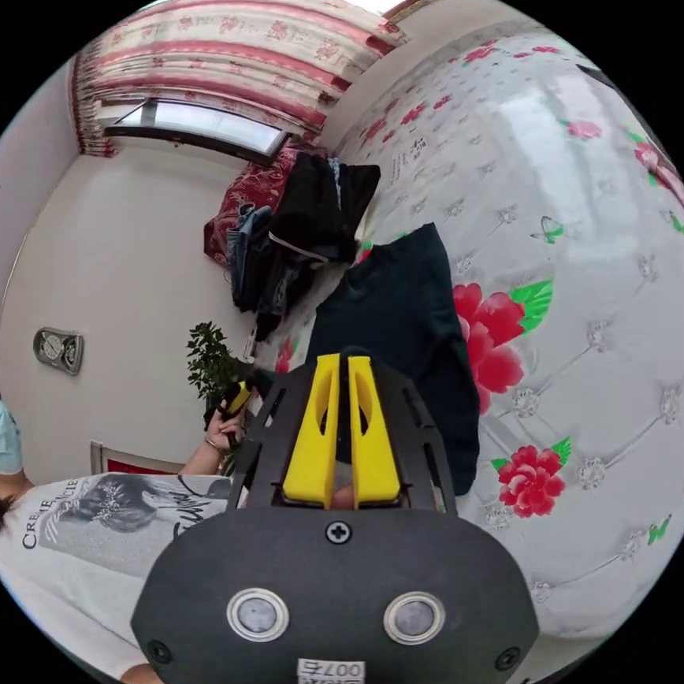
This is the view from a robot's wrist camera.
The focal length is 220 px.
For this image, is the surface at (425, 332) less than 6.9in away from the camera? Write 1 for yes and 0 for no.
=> 0
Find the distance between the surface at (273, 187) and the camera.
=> Looks like 110.2cm.
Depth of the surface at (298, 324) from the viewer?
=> I'd estimate 79.1cm.
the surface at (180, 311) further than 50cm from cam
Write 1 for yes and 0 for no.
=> 1
